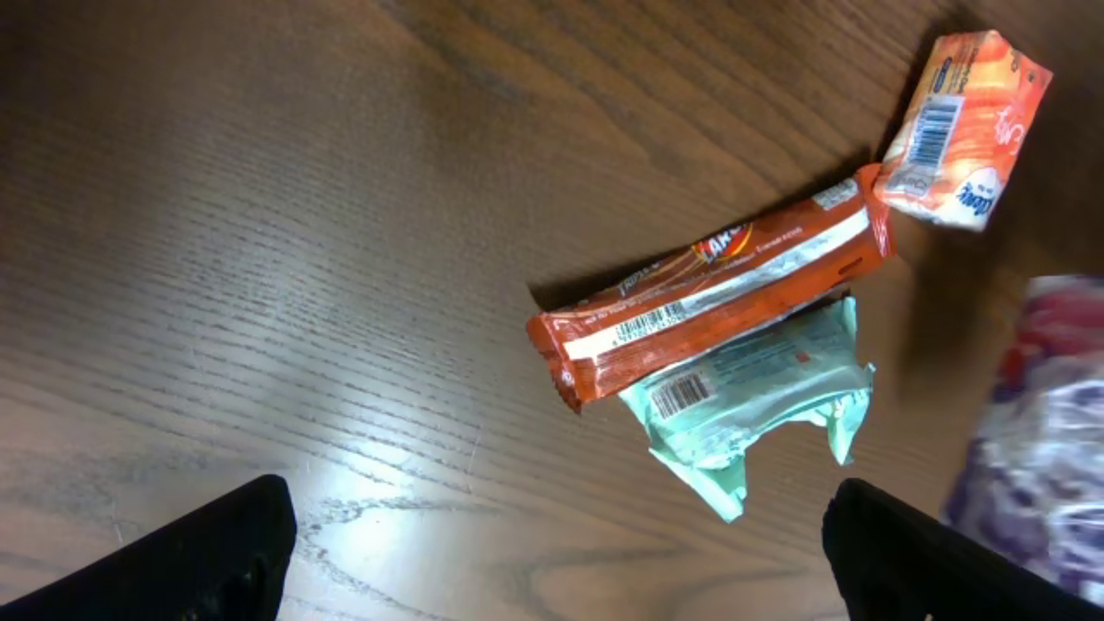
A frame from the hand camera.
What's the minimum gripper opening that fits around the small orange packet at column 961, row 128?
4.8 cm.

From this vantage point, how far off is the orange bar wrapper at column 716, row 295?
24.1 cm.

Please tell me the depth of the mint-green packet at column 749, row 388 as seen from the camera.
24.3 cm.

